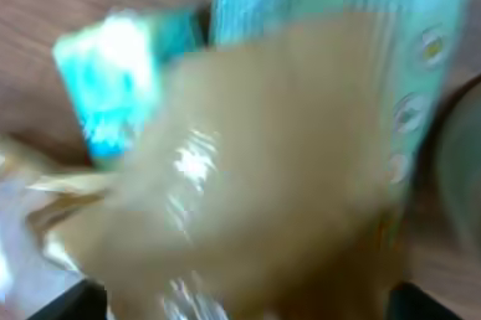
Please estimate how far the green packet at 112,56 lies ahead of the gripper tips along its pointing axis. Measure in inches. approximately 1.8 in
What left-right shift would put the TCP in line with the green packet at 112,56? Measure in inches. left 1.7 in
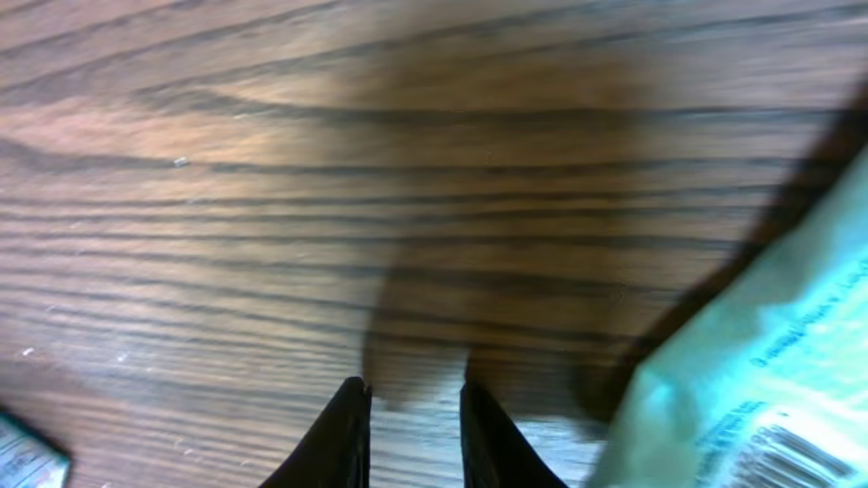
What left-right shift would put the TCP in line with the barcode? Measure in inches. right 2.5 in
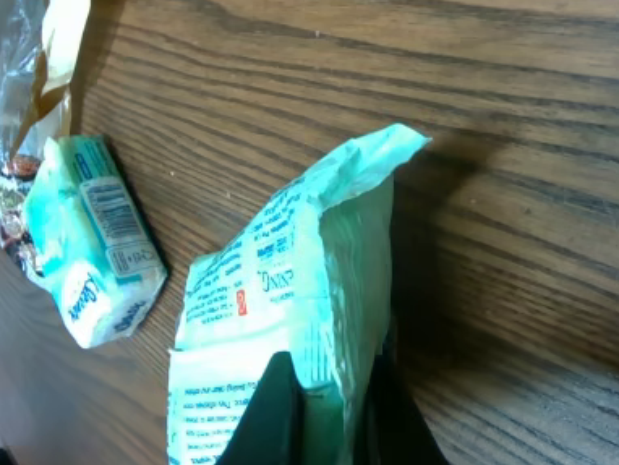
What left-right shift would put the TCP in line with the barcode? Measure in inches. left 3.9 in
